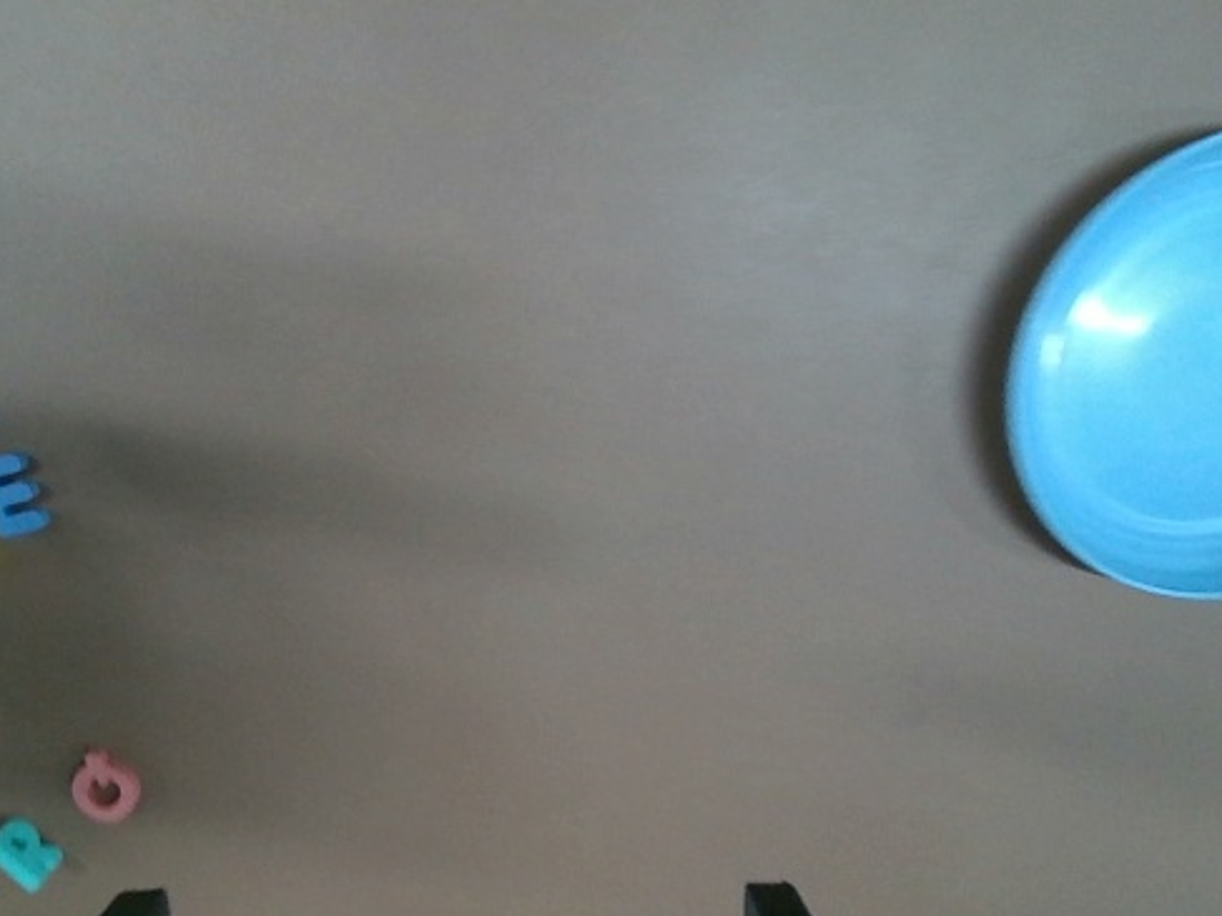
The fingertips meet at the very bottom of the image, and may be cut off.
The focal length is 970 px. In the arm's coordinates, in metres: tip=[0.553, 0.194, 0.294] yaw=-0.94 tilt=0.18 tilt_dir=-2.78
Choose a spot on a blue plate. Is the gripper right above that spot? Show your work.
Blue plate: pixel (1163, 415)
Going straight down, the gripper lands at: (525, 493)
Gap right in the picture: about 0.279 m
Gap up in the picture: about 0.036 m
Picture right, in the arm's axes = (cos(yaw), sin(yaw)) = (cos(-0.94), sin(-0.94)) = (0.590, -0.808)
Picture up, in the arm's axes = (-sin(yaw), cos(yaw)) = (0.808, 0.590)
Move = gap right * picture right + gap up * picture up = 0.279 * (0.590, -0.808) + 0.036 * (0.808, 0.590) = (0.194, -0.204) m
New position = tip + move = (0.553, 0.194) + (0.194, -0.204) = (0.747, -0.010) m
Length of the move = sqrt(0.194^2 + (-0.204)^2) = 0.282 m
Lined up (within 0.02 m)? 0.282 >= 0.02, so no
